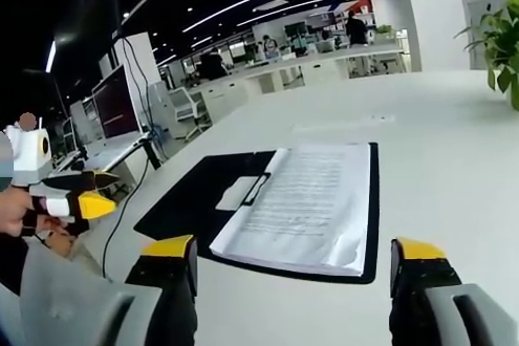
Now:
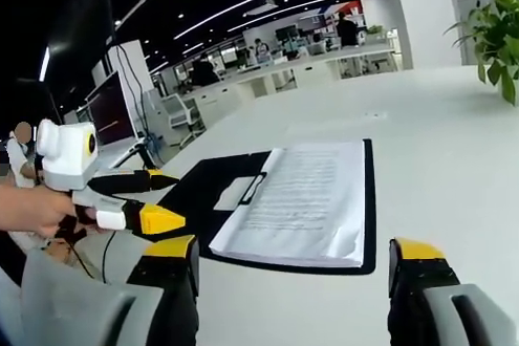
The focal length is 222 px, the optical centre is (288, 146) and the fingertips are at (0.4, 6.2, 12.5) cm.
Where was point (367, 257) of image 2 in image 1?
[368, 266]
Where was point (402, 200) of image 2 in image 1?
[405, 208]
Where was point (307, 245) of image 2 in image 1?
[308, 252]
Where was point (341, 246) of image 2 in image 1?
[342, 254]
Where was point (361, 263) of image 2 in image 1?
[361, 273]
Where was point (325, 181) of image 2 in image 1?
[329, 186]
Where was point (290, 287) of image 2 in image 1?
[291, 293]
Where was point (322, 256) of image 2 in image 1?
[322, 264]
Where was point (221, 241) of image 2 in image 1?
[222, 242]
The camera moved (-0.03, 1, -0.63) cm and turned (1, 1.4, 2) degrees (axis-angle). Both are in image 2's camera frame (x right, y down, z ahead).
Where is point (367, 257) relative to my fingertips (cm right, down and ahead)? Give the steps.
In image 1: (368, 266)
Lens distortion: too large to triangulate
Estimated depth ≈ 22.4 cm
Right of the camera ≈ 9.2 cm
Down from the camera ≈ 13.0 cm
From the fingertips = (right, down, depth) - fingertips = (9.2, 13.0, 22.4) - (0.4, 6.2, 12.5) = (8.8, 6.8, 9.9) cm
Would the fingertips close on that exact spot? no
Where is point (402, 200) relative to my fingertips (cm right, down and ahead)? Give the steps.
In image 1: (405, 208)
Lens distortion: too large to triangulate
Estimated depth ≈ 28.4 cm
Right of the camera ≈ 16.4 cm
Down from the camera ≈ 7.9 cm
From the fingertips = (right, down, depth) - fingertips = (16.4, 7.9, 28.4) - (0.4, 6.2, 12.5) = (16.0, 1.7, 15.9) cm
Would the fingertips close on that exact spot? no
